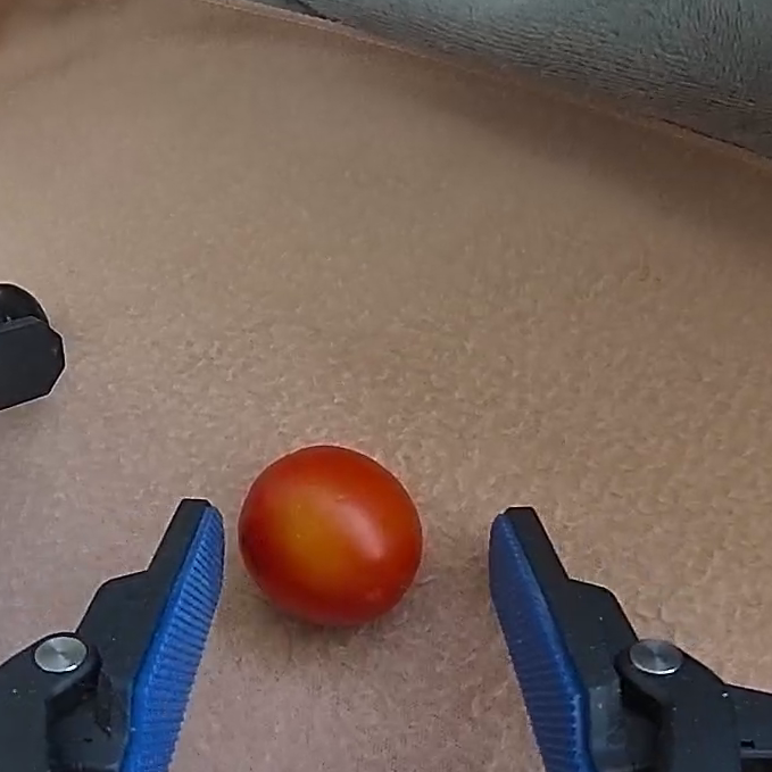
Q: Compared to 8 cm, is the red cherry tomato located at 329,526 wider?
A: No.
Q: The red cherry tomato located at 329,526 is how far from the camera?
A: Close to 11.3 cm.
